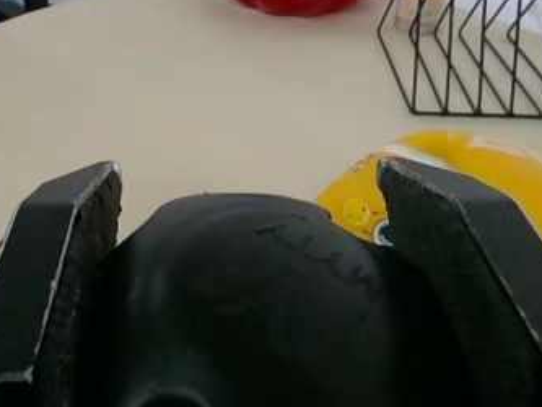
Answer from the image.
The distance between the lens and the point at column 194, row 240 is 7.5 cm.
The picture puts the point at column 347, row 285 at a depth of 7.5 cm.
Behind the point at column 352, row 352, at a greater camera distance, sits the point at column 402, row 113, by 59.3 cm.
